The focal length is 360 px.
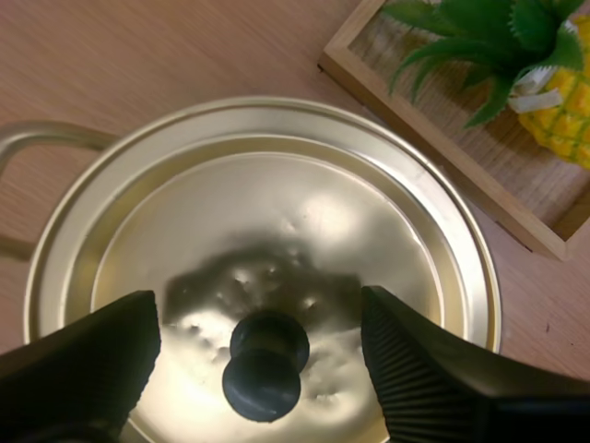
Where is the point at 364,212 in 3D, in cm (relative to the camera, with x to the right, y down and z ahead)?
(2.3, -0.3, 13.2)

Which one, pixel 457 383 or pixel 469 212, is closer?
pixel 457 383

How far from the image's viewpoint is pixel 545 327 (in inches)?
8.23

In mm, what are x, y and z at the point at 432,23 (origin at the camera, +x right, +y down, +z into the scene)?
(52, -78, 141)

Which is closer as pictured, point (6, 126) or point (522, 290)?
point (6, 126)

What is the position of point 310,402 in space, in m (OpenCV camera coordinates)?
(0.003, 0.069, 0.136)

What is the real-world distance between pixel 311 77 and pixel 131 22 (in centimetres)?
9.4

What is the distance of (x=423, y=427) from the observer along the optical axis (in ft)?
0.26

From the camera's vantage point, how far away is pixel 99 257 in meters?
0.13

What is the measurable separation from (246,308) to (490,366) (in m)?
0.09

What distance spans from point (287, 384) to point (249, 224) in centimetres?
5.7

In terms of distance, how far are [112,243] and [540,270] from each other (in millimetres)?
220

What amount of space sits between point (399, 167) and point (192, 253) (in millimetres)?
82

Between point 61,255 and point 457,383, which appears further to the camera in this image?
point 61,255

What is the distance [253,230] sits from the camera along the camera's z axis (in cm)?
13.5

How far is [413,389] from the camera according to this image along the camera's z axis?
86 millimetres

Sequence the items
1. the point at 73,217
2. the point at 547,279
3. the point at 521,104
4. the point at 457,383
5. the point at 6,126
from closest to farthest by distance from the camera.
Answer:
the point at 457,383 < the point at 73,217 < the point at 521,104 < the point at 6,126 < the point at 547,279

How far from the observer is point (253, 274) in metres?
0.14

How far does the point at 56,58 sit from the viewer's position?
17.9cm

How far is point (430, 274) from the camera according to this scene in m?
0.13

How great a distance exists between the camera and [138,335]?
4.54 inches

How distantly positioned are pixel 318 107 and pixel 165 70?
107mm

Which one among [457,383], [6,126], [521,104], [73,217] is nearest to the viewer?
[457,383]
